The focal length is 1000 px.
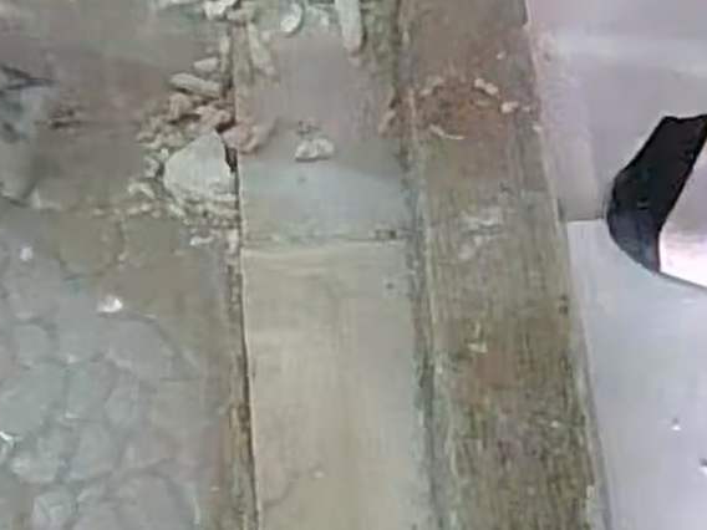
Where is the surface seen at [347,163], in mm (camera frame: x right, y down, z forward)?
(-3, -53, 522)

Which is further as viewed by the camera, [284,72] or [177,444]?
[284,72]

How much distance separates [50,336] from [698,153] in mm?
342

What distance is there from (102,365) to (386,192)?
16.7cm

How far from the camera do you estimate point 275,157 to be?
52.1cm

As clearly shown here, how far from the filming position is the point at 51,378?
486 mm

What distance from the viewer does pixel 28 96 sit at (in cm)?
51.9

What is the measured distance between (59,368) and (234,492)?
0.107 m

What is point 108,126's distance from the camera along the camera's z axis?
0.528 meters

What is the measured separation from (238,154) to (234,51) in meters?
0.063

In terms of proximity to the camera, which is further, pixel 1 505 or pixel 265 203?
pixel 265 203

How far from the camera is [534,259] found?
461mm

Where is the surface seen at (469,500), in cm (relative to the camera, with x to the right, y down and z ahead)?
(4.9, 9.9, 42.1)

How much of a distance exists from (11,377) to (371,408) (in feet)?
0.579

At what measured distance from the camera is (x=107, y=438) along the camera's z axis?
47.9cm

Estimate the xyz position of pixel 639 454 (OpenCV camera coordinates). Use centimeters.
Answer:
(13.6, 9.0, 48.3)

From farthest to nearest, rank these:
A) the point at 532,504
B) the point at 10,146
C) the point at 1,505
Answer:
the point at 10,146, the point at 1,505, the point at 532,504

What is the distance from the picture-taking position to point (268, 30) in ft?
1.787

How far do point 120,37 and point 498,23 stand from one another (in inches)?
8.25

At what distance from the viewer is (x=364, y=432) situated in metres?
0.474

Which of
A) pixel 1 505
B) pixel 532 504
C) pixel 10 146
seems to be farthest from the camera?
pixel 10 146

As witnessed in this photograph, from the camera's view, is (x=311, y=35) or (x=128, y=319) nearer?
(x=128, y=319)

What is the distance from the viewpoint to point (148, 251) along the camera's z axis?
1.672 feet
